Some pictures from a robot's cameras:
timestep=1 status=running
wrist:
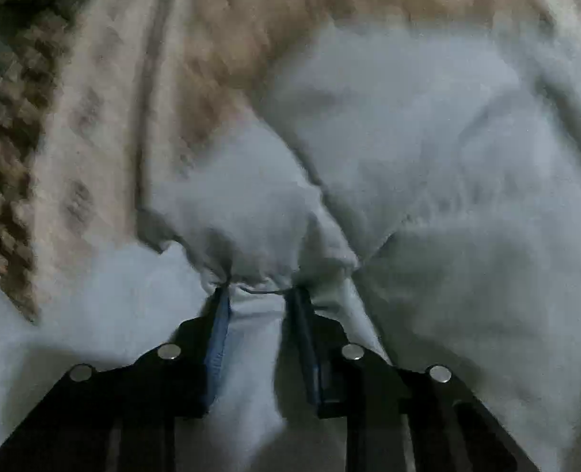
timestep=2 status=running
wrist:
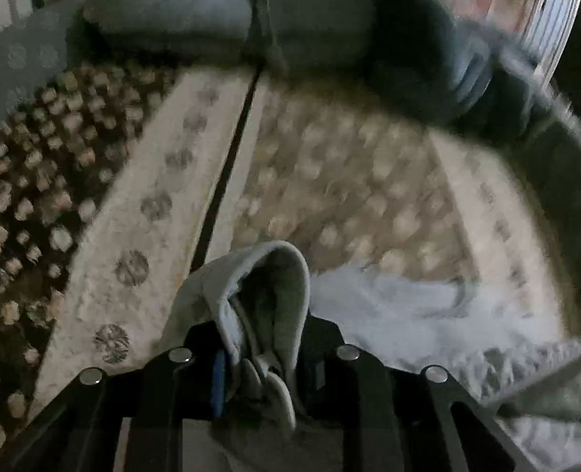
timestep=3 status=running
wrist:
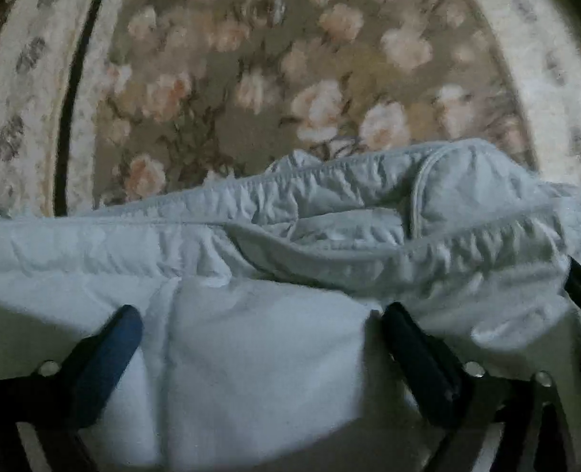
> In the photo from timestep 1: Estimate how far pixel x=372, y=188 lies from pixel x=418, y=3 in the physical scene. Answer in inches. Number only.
8.0
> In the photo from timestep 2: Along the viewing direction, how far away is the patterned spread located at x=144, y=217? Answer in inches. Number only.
14.8
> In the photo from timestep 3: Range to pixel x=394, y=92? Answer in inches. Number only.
7.5
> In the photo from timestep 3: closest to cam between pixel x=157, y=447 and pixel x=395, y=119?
pixel x=157, y=447
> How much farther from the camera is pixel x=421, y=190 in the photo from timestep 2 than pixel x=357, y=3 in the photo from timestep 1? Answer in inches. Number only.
12.6
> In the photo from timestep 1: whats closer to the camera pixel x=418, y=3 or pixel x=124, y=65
pixel x=418, y=3
